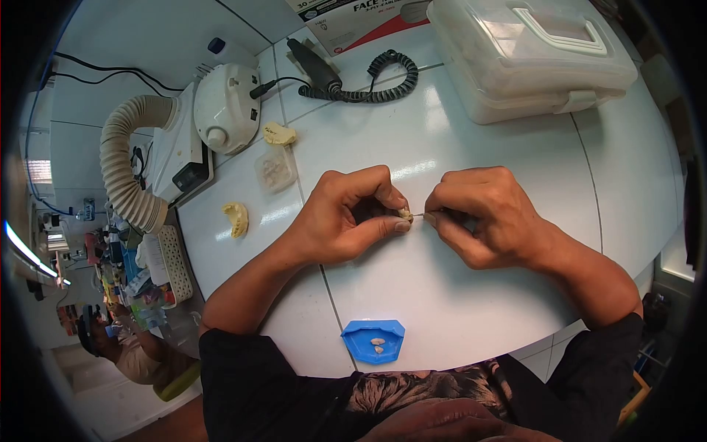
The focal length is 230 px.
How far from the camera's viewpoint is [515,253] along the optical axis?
160 millimetres

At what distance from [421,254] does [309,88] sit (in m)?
0.27

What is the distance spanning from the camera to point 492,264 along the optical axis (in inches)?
6.80

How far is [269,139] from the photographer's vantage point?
0.29 m

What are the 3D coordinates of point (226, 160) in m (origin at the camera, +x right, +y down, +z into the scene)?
(-0.228, -0.094, 0.342)

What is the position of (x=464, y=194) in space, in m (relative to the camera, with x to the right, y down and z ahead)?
(0.088, -0.016, 0.168)

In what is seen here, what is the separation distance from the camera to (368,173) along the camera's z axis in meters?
0.20

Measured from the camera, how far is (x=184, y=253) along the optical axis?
0.41 m

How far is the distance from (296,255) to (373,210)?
0.10 metres

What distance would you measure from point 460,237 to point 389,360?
19.0 cm

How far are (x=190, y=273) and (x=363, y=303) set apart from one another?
1.361 ft

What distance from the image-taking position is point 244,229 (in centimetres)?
31.7

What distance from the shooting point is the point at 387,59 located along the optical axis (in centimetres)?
24.2

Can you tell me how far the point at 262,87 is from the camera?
0.28 metres

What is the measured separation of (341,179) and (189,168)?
28.4cm

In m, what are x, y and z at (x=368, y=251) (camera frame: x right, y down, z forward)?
(0.015, 0.044, 0.269)

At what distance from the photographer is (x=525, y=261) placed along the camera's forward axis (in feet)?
0.53
